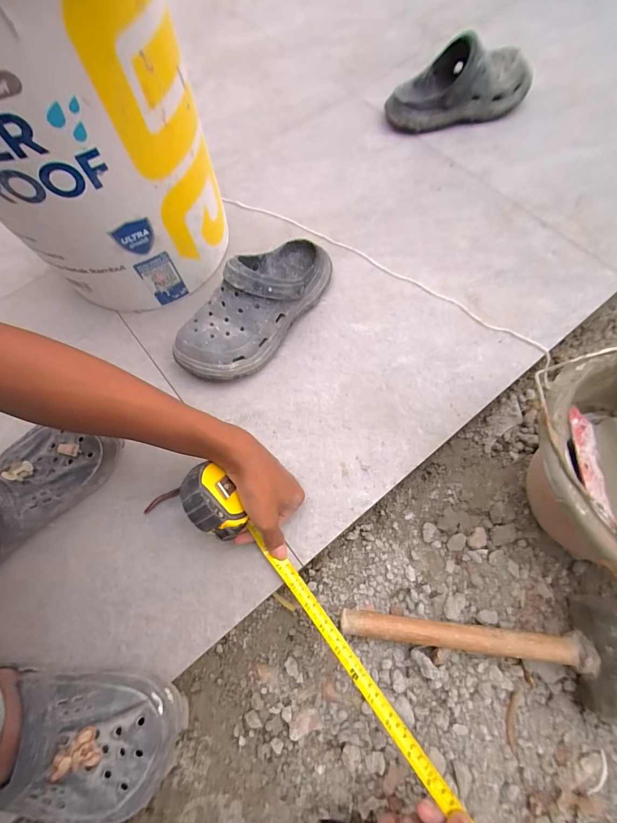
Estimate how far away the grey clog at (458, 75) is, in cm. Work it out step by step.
Opposite edges: (412, 133), (514, 47)
Physical span ~ 22.7 cm
Apparent span = sqrt((514 - 412)**2 + (133 - 47)**2) = 133 px
Focal length ~ 350 px
Distance = focal length * physical span / apparent span = 350 * 22.7 / 133 = 59.7 cm
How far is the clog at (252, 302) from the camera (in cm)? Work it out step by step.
Opposite edges: (307, 239), (195, 375)
Physical span ~ 23.3 cm
Apparent span = sqrt((307 - 195)**2 + (375 - 239)**2) = 176 px
Distance = focal length * physical span / apparent span = 350 * 23.3 / 176 = 46.3 cm
